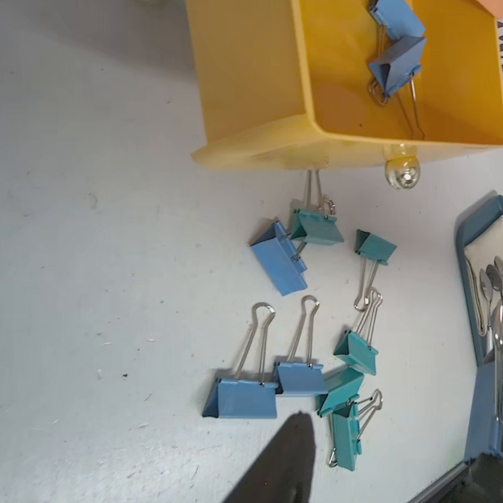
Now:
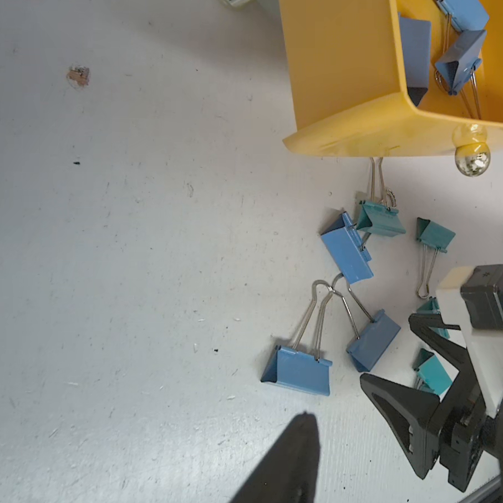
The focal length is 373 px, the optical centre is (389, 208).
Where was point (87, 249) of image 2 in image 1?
out of view
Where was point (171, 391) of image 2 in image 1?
[68, 424]
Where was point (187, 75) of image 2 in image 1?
[92, 74]
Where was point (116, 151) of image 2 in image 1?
out of view
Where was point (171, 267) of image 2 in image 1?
[69, 288]
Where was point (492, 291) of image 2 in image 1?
moved
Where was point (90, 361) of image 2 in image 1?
out of view
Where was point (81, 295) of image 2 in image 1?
out of view
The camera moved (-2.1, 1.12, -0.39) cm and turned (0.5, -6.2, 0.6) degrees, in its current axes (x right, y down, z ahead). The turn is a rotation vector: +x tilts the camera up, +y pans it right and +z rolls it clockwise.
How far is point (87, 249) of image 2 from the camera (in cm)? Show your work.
Match in image 1: out of view, so can't triangulate
Depth by eye ~ 20.2 cm
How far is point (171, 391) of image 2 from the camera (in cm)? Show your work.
Match in image 1: (68, 424)
Lens distortion: small, but non-square pixels can throw off triangulation
Depth by eye ~ 22.8 cm
